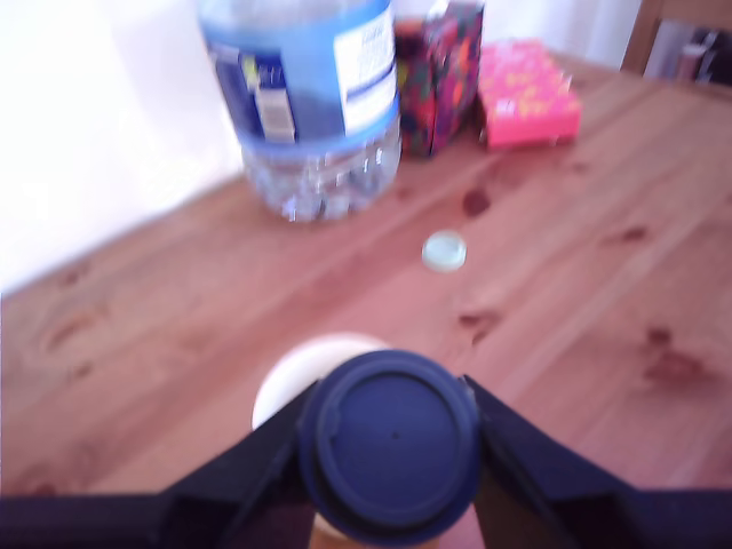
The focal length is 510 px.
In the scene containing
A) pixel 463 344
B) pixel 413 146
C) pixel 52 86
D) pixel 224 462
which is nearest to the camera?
pixel 224 462

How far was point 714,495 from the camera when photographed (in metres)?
0.053

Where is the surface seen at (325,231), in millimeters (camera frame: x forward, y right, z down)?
(477, -41, -44)

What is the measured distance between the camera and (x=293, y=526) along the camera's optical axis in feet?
0.313

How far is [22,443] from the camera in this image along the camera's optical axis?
35.4 centimetres

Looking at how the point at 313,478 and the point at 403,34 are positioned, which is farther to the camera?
the point at 403,34

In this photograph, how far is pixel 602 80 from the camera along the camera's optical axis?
61.7 centimetres

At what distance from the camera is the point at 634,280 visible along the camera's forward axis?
0.396m

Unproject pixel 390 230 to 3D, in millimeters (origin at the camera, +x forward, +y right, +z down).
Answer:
(469, 19, -44)

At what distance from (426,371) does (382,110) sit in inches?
14.48

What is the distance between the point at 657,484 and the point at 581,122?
394mm

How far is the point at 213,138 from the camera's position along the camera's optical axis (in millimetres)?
525

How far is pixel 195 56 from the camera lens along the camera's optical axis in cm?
47.1

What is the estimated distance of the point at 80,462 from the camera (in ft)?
1.113

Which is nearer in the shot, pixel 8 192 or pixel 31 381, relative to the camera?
pixel 31 381

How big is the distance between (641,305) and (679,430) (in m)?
0.099

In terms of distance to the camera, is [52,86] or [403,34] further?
[403,34]

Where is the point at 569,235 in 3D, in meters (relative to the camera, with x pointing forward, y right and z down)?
(0.439, 0.169, -0.037)

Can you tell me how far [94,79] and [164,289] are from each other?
181 mm

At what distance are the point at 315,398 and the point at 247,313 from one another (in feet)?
1.074

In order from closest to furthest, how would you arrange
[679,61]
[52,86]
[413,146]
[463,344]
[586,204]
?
1. [463,344]
2. [52,86]
3. [586,204]
4. [413,146]
5. [679,61]

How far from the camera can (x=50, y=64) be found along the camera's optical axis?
0.399m

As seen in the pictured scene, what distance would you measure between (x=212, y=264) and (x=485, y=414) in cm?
39.7
